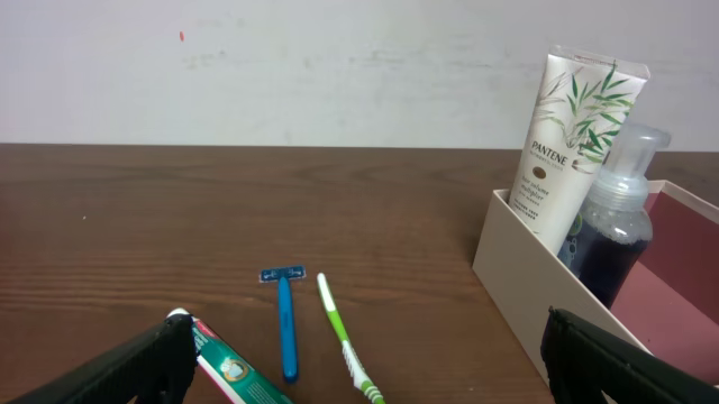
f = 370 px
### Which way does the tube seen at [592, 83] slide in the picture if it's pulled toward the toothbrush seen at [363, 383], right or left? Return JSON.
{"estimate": "left"}

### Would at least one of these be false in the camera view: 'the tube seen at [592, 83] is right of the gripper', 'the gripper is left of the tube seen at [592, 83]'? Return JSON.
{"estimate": "no"}

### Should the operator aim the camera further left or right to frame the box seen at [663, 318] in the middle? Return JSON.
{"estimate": "right"}

